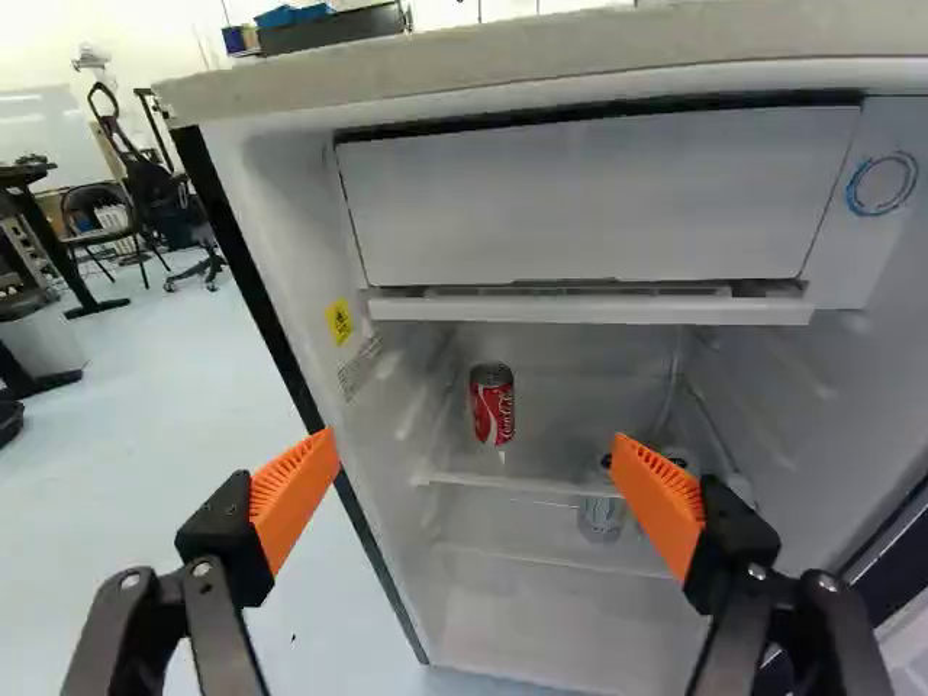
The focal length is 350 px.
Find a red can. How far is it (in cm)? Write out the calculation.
Location: (493, 403)
Edges: (492, 363), (492, 442)
Apparent size = 442 - 363 = 79 px
Real size ≈ 11.0 cm
Distance from the camera = focal length × real size / apparent size = 350 × 11.0 / 79 = 48.7 cm
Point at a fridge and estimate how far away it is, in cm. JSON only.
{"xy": [595, 192], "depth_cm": 23.1}
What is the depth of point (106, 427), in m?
1.192
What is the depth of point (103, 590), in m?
0.093
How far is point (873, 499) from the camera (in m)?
0.238
